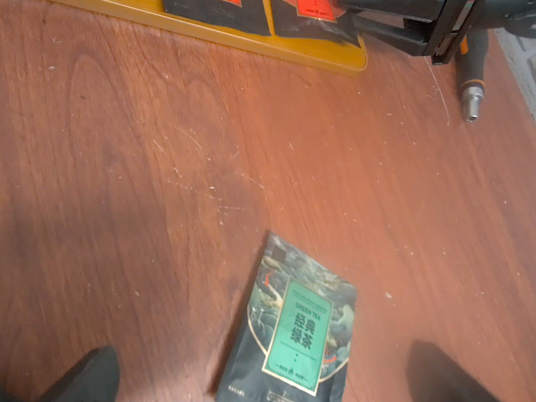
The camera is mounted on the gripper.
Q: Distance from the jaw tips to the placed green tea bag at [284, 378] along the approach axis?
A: Approx. 5.4 centimetres
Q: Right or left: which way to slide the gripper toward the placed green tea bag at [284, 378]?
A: Right
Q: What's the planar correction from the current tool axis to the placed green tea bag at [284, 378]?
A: 1.1 centimetres right and 9.3 centimetres down
